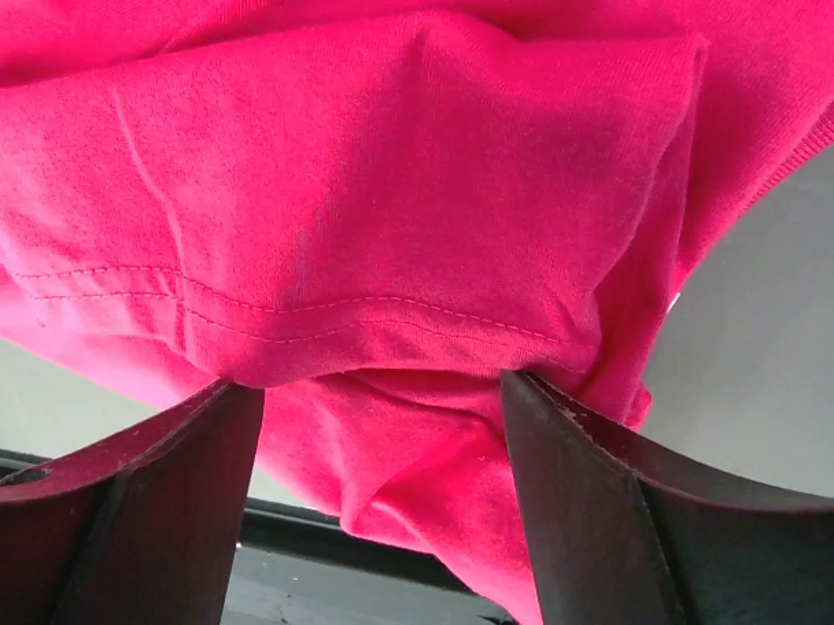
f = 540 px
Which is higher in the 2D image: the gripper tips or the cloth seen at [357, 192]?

the cloth seen at [357, 192]

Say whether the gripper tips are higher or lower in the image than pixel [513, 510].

higher

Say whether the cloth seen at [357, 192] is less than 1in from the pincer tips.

no

